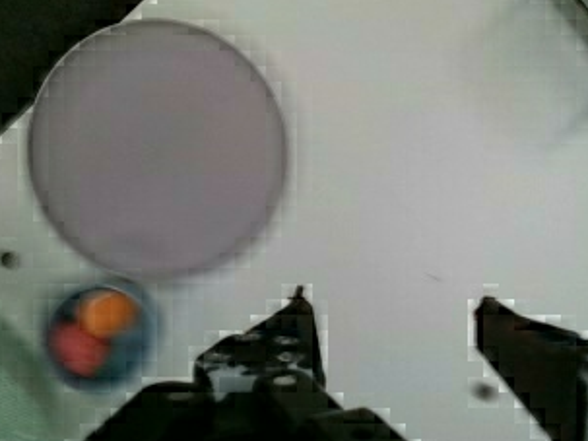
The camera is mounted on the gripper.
Q: I need to know if the point at column 554, row 185 is closer than 100 centimetres to the camera.
A: yes
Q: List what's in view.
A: A round greyish-purple plate, a small blue dish with an orange and a red item in it, black gripper fingers, a pale green thing at the lower left edge and a dark area in the top left corner, all on or around a pale surface.
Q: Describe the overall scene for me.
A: The camera looks down on a pale, mostly empty surface with black gripper fingers at the bottom and right edges. A large round greyish-purple plate sits at the upper left, with a small blue round dish below it holding an orange item and a red one. The image is blurry and blocky.
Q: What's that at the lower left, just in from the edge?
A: It's a small blue round dish, like a bowl, with an orange item and a red item in it.
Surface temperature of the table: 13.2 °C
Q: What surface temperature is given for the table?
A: The table's surface temperature is given as 13.2 °C.
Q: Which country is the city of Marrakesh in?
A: Morocco
